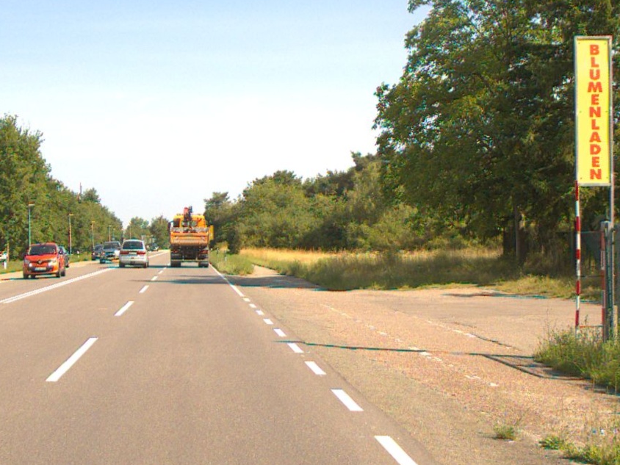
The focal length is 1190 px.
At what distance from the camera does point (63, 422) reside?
9.96m

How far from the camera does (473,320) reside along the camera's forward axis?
84.8 ft

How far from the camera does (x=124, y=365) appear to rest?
14.7 m

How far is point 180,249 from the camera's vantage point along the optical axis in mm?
75738

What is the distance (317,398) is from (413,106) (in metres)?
33.3

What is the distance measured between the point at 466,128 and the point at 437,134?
2.68 m

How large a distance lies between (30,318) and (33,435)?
14.8m

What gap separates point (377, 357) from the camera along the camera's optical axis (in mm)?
17027

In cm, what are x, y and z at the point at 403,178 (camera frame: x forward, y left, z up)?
(4590, -356, 199)

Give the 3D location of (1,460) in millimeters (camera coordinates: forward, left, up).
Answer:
(8284, 2191, -1543)

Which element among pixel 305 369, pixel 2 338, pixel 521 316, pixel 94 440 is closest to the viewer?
pixel 94 440

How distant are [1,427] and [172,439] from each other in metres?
1.65

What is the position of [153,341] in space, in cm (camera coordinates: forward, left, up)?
(1824, 242, -162)

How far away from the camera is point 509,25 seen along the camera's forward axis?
47.6 metres

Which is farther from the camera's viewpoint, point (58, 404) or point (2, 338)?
point (2, 338)

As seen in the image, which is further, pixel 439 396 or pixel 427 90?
pixel 427 90

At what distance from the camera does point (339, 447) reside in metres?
8.94

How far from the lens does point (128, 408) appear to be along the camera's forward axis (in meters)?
10.9

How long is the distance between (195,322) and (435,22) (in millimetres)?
24792

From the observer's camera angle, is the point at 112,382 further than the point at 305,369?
No

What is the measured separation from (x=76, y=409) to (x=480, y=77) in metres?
37.9

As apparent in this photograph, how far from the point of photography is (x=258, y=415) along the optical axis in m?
10.5

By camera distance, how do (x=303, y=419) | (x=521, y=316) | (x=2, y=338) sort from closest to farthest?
(x=303, y=419), (x=2, y=338), (x=521, y=316)
